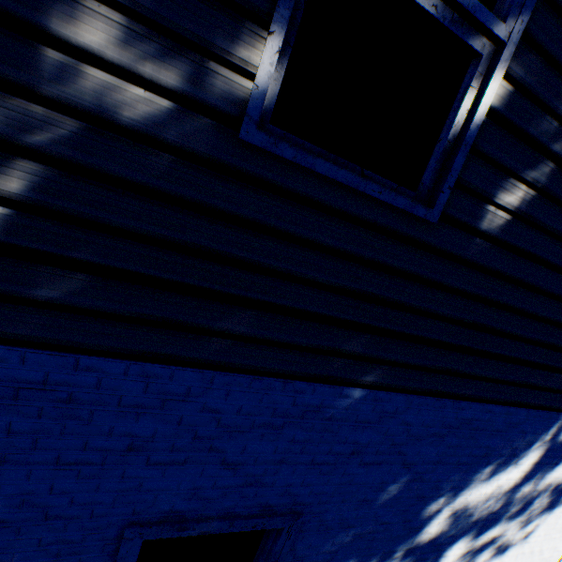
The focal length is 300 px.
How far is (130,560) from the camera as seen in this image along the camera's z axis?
1580mm

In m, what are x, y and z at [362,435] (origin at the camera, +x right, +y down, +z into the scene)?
(0.50, 0.95, 1.84)

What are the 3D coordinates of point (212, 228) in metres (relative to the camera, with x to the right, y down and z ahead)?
(-0.27, -0.21, 1.19)

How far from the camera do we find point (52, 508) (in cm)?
135

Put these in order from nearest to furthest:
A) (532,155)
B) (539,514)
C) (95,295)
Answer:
(95,295)
(532,155)
(539,514)

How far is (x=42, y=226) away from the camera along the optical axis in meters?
1.02

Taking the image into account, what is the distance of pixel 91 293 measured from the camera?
113cm

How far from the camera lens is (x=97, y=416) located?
4.21 ft

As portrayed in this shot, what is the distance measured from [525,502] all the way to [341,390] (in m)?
2.74

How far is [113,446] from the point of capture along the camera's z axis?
1.35 m

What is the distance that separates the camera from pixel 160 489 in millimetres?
1506

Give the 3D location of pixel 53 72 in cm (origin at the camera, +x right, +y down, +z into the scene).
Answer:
(-69, -63, 91)

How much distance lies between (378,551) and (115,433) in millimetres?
2271

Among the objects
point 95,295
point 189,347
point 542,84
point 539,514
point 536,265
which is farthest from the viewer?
point 539,514

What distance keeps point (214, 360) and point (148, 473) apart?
67 centimetres

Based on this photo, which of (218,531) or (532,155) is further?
(218,531)

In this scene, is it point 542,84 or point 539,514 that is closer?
point 542,84

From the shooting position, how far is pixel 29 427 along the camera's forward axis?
1.21 m

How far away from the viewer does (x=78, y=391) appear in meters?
1.23

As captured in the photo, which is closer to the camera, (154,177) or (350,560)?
(154,177)

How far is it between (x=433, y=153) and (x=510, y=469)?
2755 millimetres

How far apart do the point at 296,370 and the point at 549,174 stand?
1.73 meters

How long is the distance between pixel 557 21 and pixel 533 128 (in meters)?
0.44
